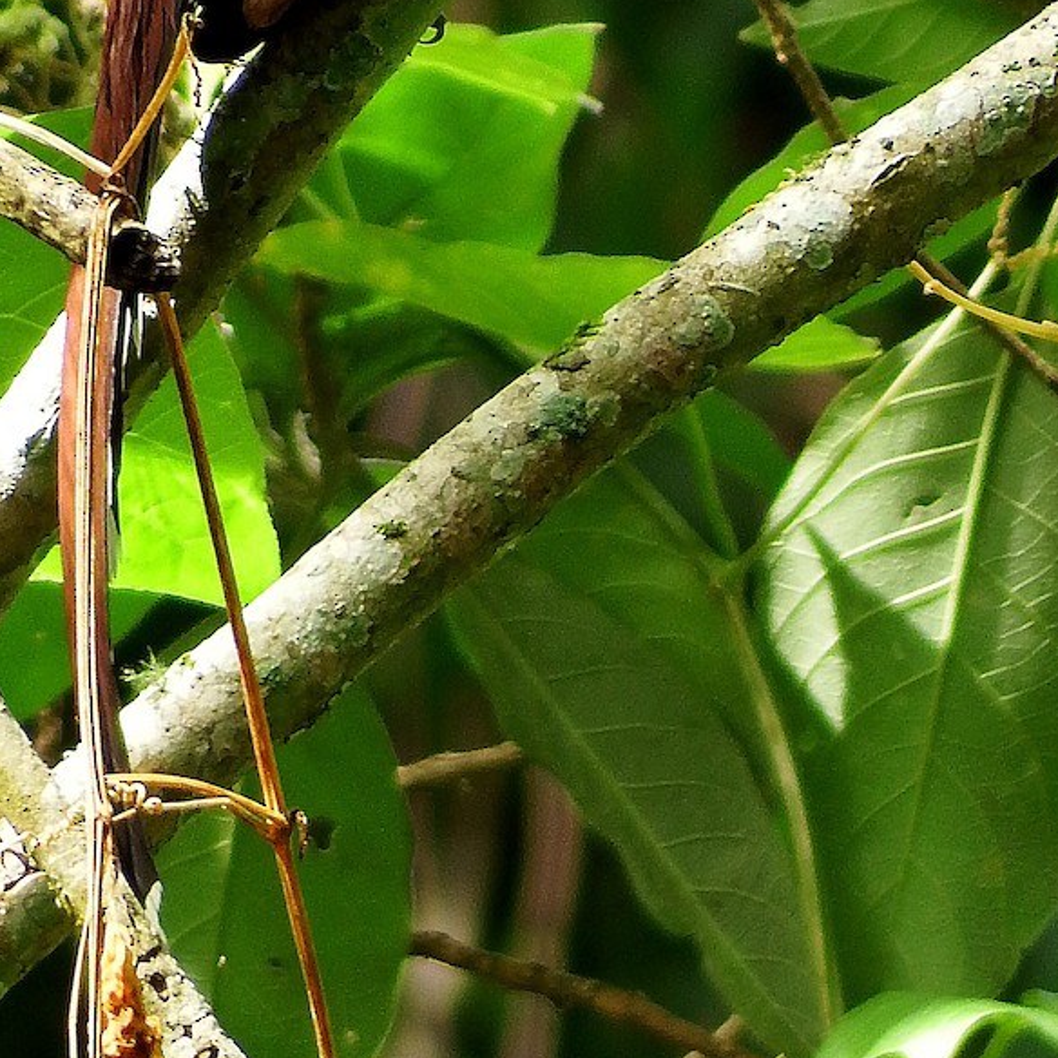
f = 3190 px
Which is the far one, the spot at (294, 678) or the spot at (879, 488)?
The spot at (879, 488).
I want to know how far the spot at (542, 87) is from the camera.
83.3 centimeters.
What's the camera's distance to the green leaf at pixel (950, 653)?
74.6 centimeters.
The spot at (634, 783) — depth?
73.8 centimeters.
